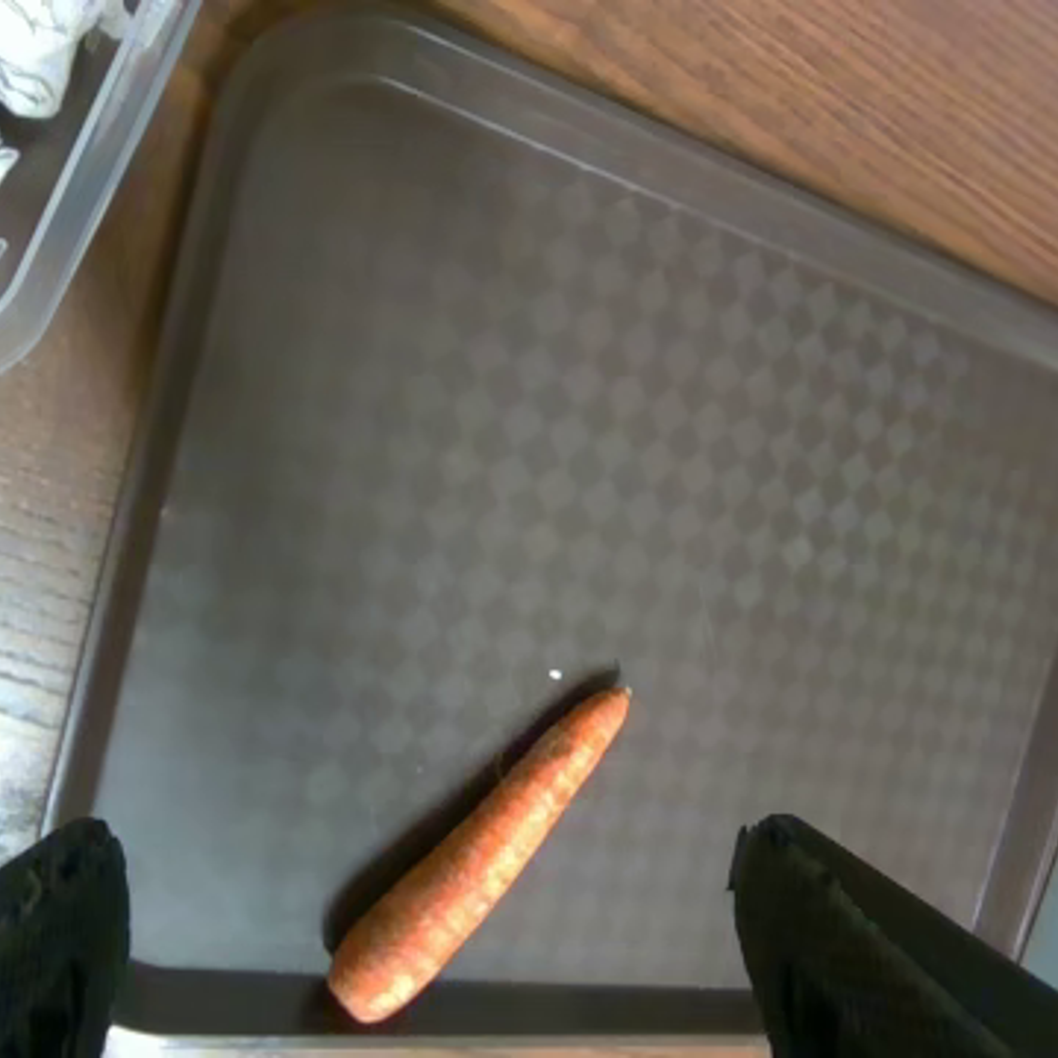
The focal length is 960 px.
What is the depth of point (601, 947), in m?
0.344
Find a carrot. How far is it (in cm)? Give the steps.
Location: (395, 953)
Opposite edges: (342, 1004), (625, 717)
Apparent span = √((625 - 342)² + (1004 - 717)²) = 403 px
True span ≈ 12.6 cm
Distance from the camera = focal length · true span / apparent span = 960 · 12.6 / 403 = 30.0 cm
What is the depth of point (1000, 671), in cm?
40.2
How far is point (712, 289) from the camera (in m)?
0.325
